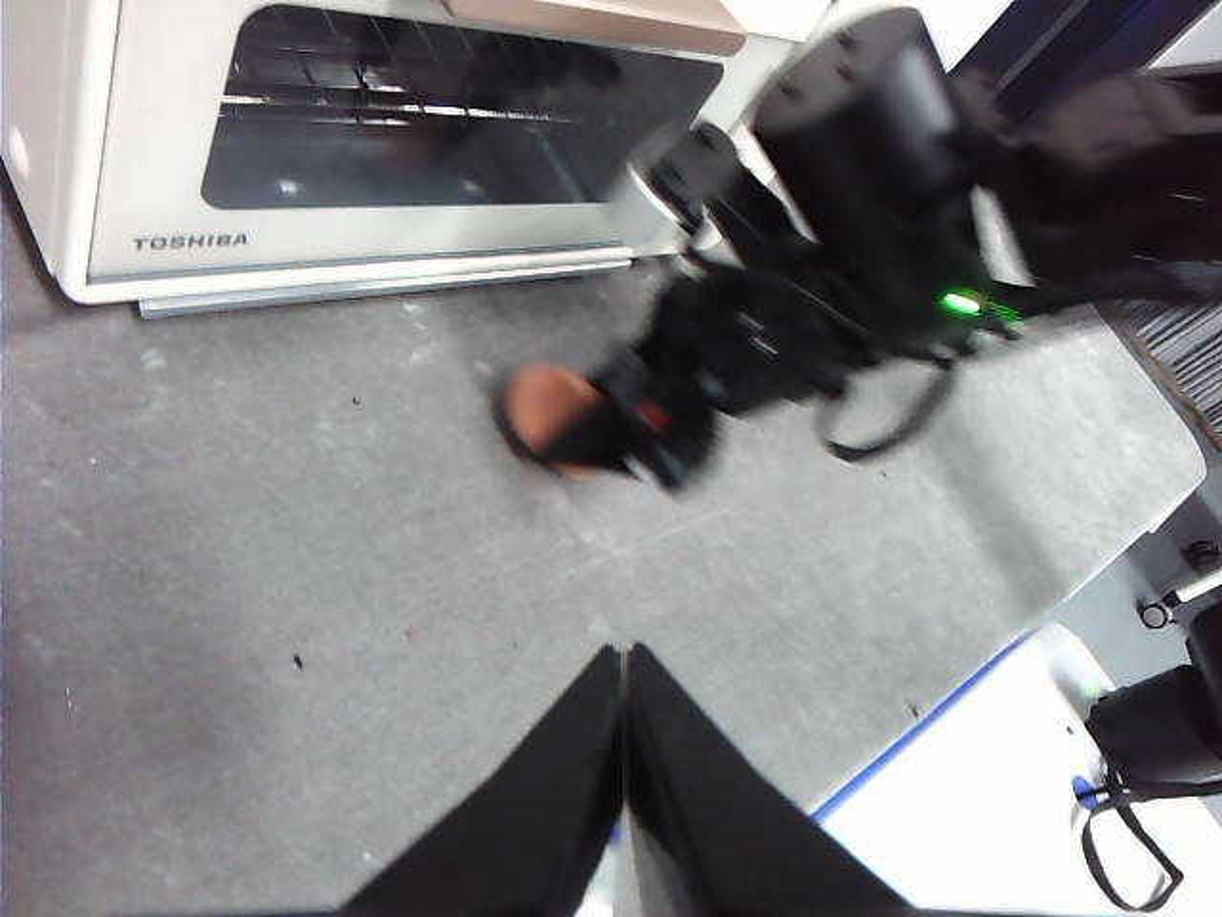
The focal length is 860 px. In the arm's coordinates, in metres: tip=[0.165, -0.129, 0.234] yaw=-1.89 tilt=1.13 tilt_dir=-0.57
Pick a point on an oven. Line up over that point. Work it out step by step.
Oven: pixel (77, 155)
Where the gripper would land: below the picture
Error right in the picture ≈ -0.134 m
Error up in the picture ≈ 0.184 m
Picture right, in the arm's axes = (cos(yaw), sin(yaw)) = (cos(-1.89), sin(-1.89)) = (-0.314, -0.949)
Picture up, in the arm's axes = (-sin(yaw), cos(yaw)) = (0.949, -0.314)
Move = error right × picture right + error up × picture up = -0.134 × (-0.314, -0.949) + 0.184 × (0.949, -0.314) = (0.217, 0.069) m
Goal = tip + move = (0.165, -0.129) + (0.217, 0.069) = (0.382, -0.060) m
Distance to move = √(0.217² + 0.069²) = 0.228 m
Lined up before moving (within 0.02 m)? 0.228 ≥ 0.02, so no
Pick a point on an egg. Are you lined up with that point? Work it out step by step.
Egg: pixel (545, 409)
Where the gripper would land: below the picture
Error right in the picture ≈ 0.051 m
Error up in the picture ≈ 0.229 m
Picture right, in the arm's axes = (cos(yaw), sin(yaw)) = (cos(-1.89), sin(-1.89)) = (-0.314, -0.949)
Picture up, in the arm's axes = (-sin(yaw), cos(yaw)) = (0.949, -0.314)
Move = error right × picture right + error up × picture up = 0.051 × (-0.314, -0.949) + 0.229 × (0.949, -0.314) = (0.201, -0.120) m
Goal = tip + move = (0.165, -0.129) + (0.201, -0.120) = (0.366, -0.249) m
Distance to move = √(0.201² + (-0.120)²) = 0.234 m
Lined up (within 0.02 m)? 0.234 ≥ 0.02, so no
